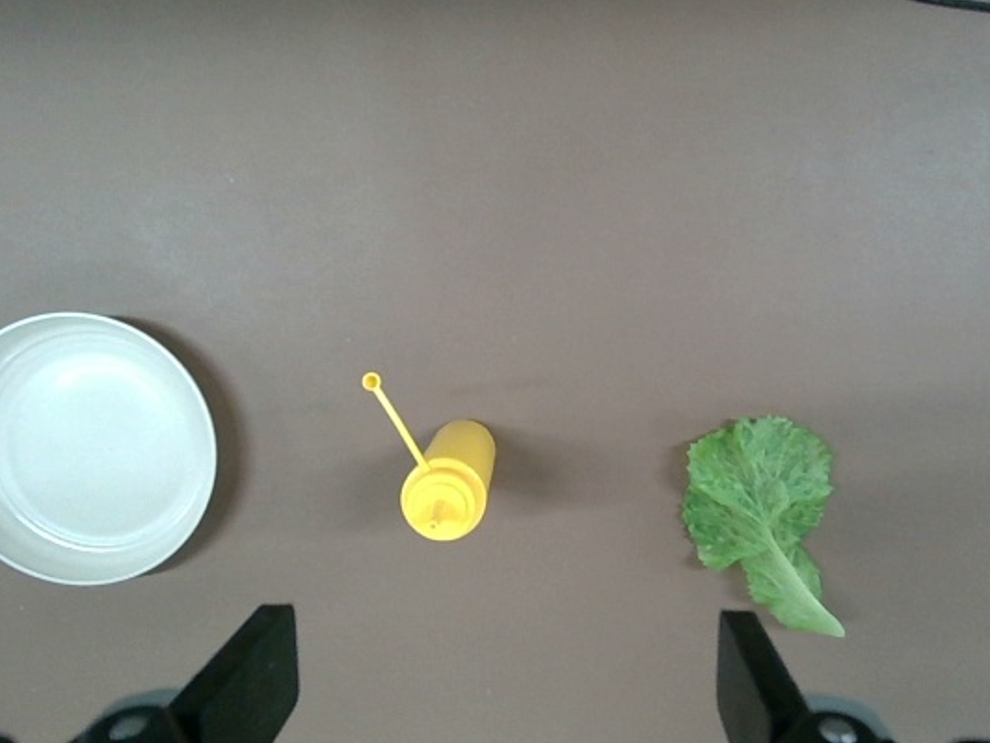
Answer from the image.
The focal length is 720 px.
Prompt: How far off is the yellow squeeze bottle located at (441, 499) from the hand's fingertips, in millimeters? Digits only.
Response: 234

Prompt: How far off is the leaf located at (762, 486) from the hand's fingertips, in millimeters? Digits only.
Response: 396

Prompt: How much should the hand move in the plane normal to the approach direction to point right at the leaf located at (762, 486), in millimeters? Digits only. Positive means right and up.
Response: 161, -72

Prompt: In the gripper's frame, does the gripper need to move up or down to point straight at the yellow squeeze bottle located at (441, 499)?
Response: down

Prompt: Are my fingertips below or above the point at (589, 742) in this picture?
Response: above

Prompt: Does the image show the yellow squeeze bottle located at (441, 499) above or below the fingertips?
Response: above

